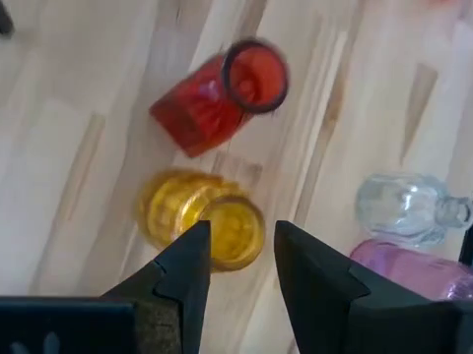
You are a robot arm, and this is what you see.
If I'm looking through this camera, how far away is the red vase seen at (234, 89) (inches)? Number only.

6.0

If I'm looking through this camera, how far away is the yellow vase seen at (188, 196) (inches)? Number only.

6.5

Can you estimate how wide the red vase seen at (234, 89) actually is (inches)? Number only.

1.7

